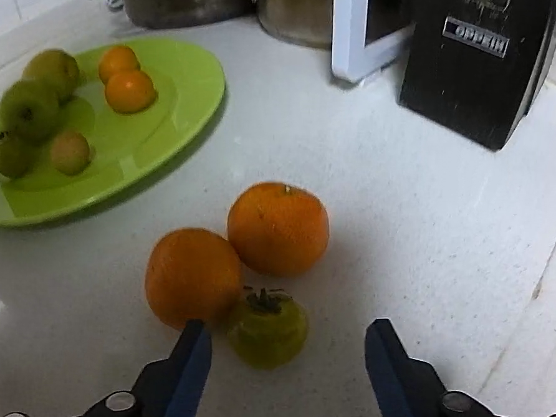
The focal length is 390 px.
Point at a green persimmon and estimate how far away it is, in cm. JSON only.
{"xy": [267, 324], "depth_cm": 12.9}
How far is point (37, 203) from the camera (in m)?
0.183
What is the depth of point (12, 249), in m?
0.182
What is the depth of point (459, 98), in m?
0.220
